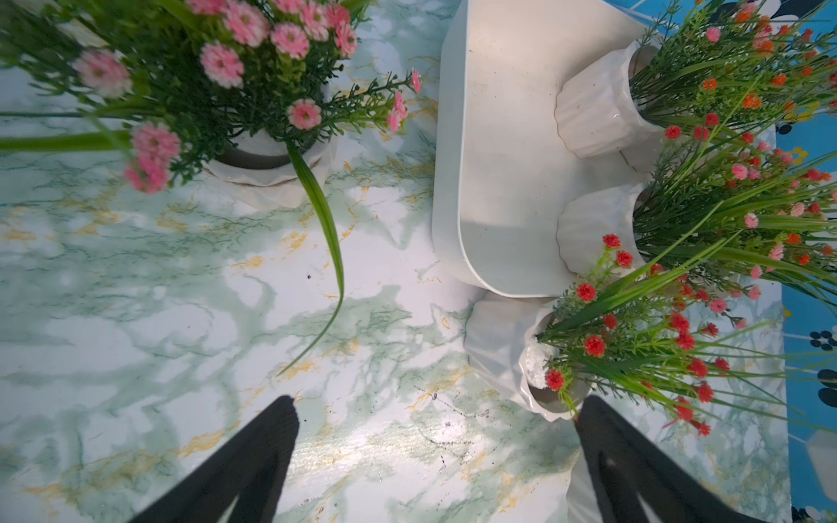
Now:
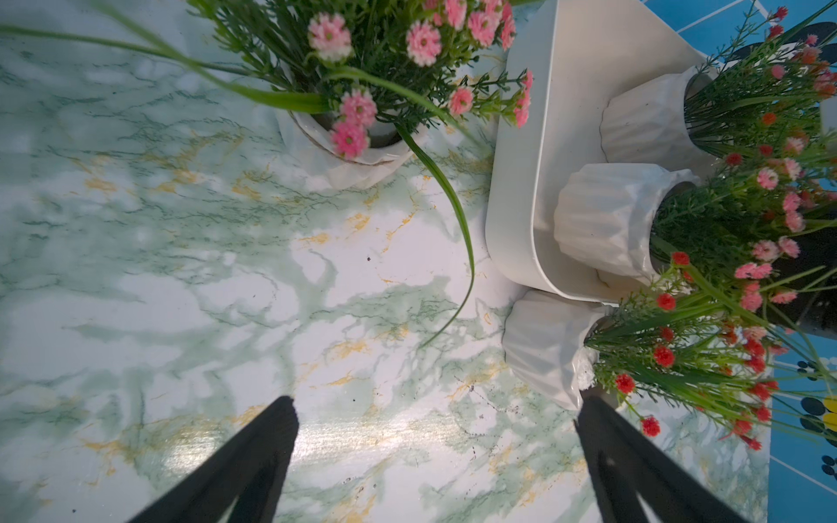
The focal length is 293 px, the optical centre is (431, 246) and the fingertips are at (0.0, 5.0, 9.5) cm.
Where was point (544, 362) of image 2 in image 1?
[498, 364]
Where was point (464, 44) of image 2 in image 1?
[273, 59]
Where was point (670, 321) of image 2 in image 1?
[609, 309]
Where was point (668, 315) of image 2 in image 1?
[602, 304]
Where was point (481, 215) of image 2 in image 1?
[428, 219]
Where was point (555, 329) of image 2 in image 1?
[505, 329]
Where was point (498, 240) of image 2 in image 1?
[440, 244]
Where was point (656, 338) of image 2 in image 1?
[603, 327]
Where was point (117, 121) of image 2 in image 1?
[32, 172]
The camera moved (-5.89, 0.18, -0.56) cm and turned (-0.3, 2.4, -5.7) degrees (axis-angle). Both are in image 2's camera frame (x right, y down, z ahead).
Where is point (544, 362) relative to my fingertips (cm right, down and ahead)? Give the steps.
In image 1: (498, 364)
Lens distortion: small
With the camera's turn undone = (498, 364) rotated by (0.3, -2.4, 5.7) degrees = (473, 367)
Shift in x = 473 - 544 = -71 px
Pixels from centre = 473 - 431 = 42 px
Depth = (focal length * move right - pixels from centre * move ahead) / shift = (293 * (-5.89) - 42 * (-0.56)) / (-71) = (-1725.77 - (-23.52)) / (-71) = -1702.25 / (-71) = 24.0 cm
Right of the camera: about 9.3 cm
Down from the camera: about 9.0 cm
Offset = (right, down, depth) - fingertips = (9.3, 9.0, 24.0) - (0.0, 5.0, 9.5) = (9.3, 4.0, 14.5) cm
Between the fingers? no
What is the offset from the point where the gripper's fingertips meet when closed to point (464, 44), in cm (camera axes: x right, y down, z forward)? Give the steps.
In image 1: (273, 59)
Lens distortion: small
With the camera's turn undone = (273, 59) rotated by (0.3, -2.4, 5.7) degrees = (276, 37)
Shift in x = 276 - 464 = -188 px
Pixels from centre = 276 - 431 = -155 px
Depth = (focal length * move right - pixels from centre * move ahead) / shift = (293 * (-5.89) - (-155) * (-0.56)) / (-188) = (-1725.77 - 86.8) / (-188) = -1812.57 / (-188) = 9.6 cm
Right of the camera: about 1.1 cm
Down from the camera: about -6.2 cm
Offset = (right, down, depth) - fingertips = (1.1, -6.2, 9.6) - (0.0, 5.0, 9.5) = (1.1, -11.2, 0.1) cm
Between the fingers? no
